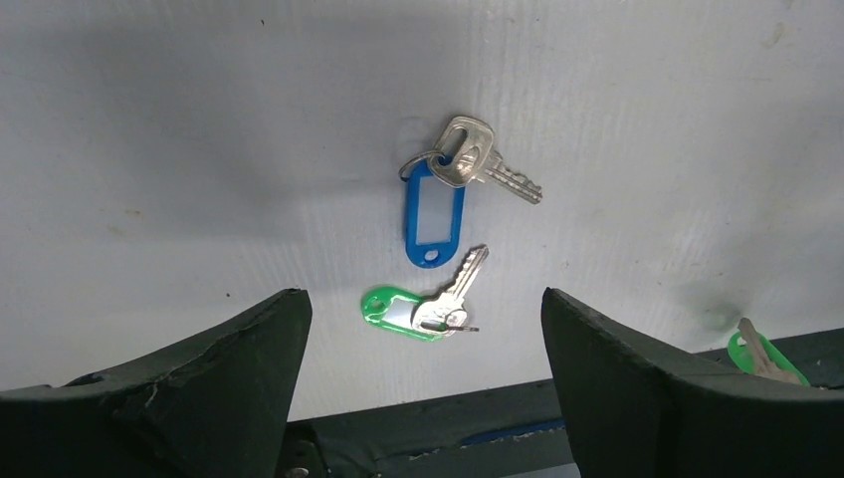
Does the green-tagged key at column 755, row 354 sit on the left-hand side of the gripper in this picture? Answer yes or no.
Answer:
No.
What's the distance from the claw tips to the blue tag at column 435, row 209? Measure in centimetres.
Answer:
About 4.0 centimetres.
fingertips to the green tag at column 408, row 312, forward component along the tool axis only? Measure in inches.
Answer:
About 1.0 inches.
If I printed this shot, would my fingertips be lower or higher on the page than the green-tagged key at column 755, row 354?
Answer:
Higher.
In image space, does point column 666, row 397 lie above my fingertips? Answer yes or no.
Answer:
No.
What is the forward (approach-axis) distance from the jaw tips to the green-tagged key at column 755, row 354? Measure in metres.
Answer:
About 0.024 metres.
